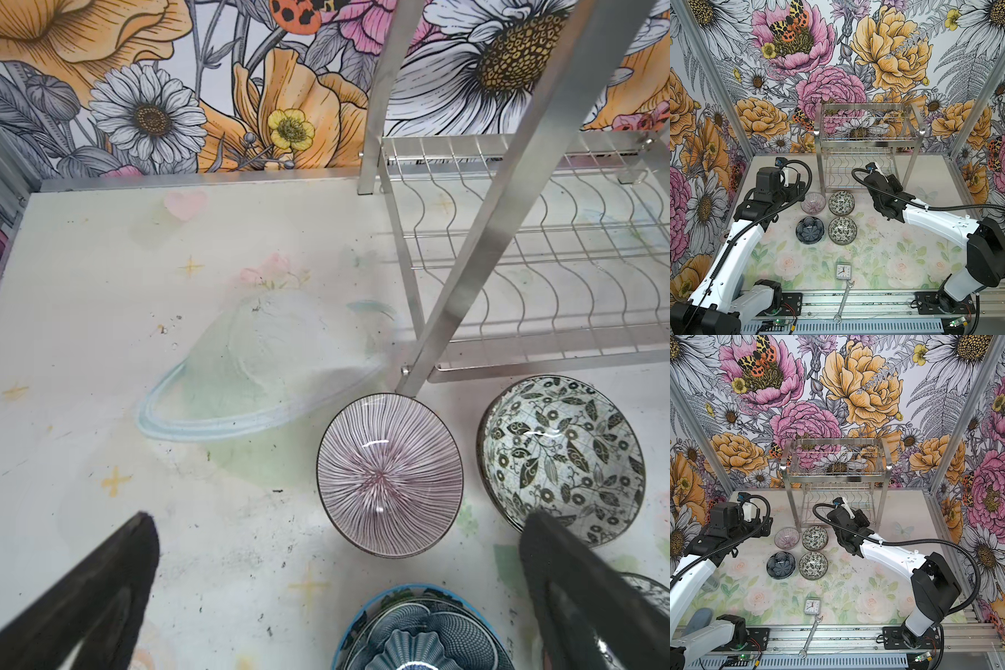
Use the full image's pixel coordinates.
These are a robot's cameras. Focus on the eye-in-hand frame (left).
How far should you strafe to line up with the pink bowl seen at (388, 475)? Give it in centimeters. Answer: 4.3 cm to the right.
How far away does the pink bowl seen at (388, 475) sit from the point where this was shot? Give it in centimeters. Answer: 33.2 cm.
